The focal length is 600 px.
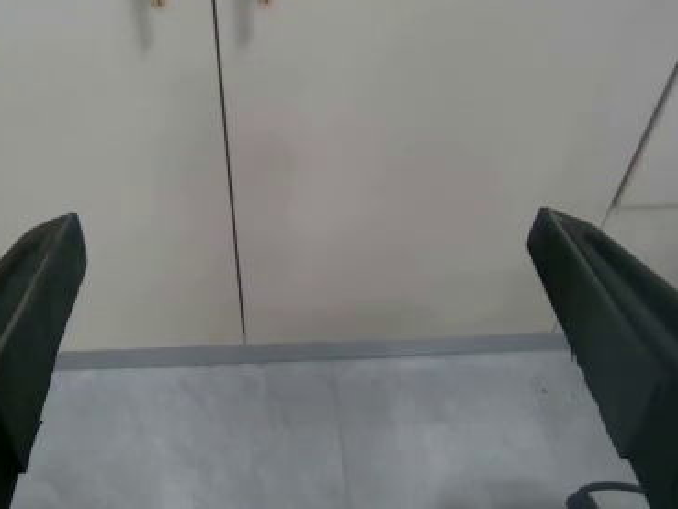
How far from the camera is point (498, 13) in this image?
50.4 cm

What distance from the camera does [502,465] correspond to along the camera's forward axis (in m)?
0.782

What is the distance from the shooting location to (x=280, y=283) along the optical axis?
687 millimetres

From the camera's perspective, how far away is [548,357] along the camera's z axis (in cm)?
90.5

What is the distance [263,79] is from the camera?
1.670 ft

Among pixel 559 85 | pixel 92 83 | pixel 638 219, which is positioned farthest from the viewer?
pixel 638 219

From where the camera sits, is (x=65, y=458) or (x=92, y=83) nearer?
(x=92, y=83)

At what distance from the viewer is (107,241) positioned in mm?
604

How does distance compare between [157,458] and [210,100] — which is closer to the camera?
[210,100]

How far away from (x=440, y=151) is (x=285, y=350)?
38.8cm

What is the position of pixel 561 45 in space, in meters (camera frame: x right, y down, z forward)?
(0.186, -0.178, 0.533)

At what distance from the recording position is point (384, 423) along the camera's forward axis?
0.810 meters

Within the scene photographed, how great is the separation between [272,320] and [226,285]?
0.279ft

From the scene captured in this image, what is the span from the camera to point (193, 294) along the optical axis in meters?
0.679

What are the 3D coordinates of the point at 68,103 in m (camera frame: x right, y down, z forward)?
(-0.235, -0.131, 0.493)

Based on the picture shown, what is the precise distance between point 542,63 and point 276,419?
0.533 meters

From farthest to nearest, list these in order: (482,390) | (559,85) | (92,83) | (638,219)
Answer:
1. (482,390)
2. (638,219)
3. (559,85)
4. (92,83)

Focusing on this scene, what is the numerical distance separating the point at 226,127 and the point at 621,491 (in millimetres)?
650

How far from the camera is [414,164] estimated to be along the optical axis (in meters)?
0.596

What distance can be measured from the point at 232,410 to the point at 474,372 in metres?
0.347

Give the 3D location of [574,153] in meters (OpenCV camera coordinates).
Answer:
(0.227, -0.099, 0.618)

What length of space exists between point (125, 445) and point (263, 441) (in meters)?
0.181

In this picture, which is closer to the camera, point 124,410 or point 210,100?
point 210,100
